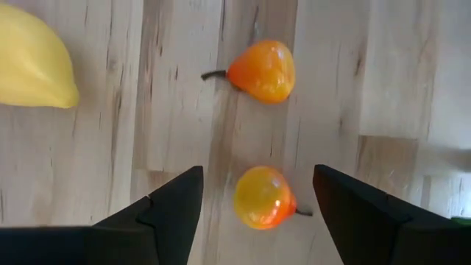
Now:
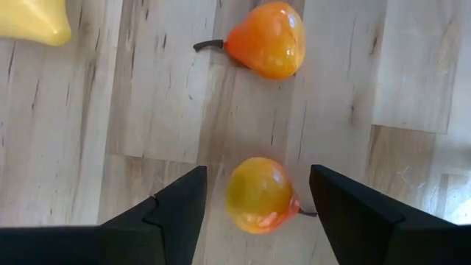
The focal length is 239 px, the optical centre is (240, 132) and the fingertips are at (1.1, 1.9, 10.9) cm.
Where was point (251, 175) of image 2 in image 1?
[254, 181]
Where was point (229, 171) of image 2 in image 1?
[236, 179]
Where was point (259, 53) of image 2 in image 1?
[255, 83]
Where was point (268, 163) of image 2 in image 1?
[268, 171]
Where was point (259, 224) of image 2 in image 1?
[262, 223]
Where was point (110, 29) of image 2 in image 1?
[131, 64]
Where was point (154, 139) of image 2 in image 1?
[172, 155]
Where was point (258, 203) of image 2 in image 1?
[261, 205]
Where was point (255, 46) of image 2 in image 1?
[252, 77]
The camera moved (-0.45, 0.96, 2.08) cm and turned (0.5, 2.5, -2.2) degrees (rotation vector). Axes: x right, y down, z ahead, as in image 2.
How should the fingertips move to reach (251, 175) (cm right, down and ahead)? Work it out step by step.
Match in image 1: (254, 181)
Lens distortion: small
Corrected for the turn = (254, 181) rotated by (-0.5, -2.5, 2.2) degrees = (242, 183)
Parallax in x = 242 - 251 = -9 px, too small to triangulate
Estimated depth ~ 10.1 cm
Right of the camera = (x - centre x) * depth / focal length = (251 - 240) * 10.1 / 239 = 0.5 cm
Down from the camera = (y - centre y) * depth / focal length = (175 - 132) * 10.1 / 239 = 1.8 cm
Offset = (right, down, depth) - fingertips = (0.5, 1.8, 10.1) - (1.1, 1.9, 10.9) = (-0.6, -0.1, -0.8) cm
Would closing now pinch that exact spot? yes
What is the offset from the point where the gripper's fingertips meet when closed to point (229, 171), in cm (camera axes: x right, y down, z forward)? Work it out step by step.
Match in image 1: (236, 179)
Lens distortion: small
Corrected for the turn = (236, 179) rotated by (-0.5, -2.5, 2.2) degrees = (224, 181)
Parallax in y = 181 - 171 = 10 px
Pixels from centre = 181 - 132 = 49 px
Depth = (focal length * move down - pixels from centre * move ahead) / parallax = (239 * 0.96 - 49 * 2.08) / 10 = (229.44 - 101.92) / 10 = 127.52 / 10 = 12.8 cm
Right of the camera = (x - centre x) * depth / focal length = (229 - 240) * 12.8 / 239 = -0.6 cm
Down from the camera = (y - centre y) * depth / focal length = (171 - 132) * 12.8 / 239 = 2.1 cm
Offset = (right, down, depth) - fingertips = (-0.6, 2.1, 12.8) - (1.1, 1.9, 10.9) = (-1.7, 0.2, 1.9) cm
Would closing now pinch that exact spot? no
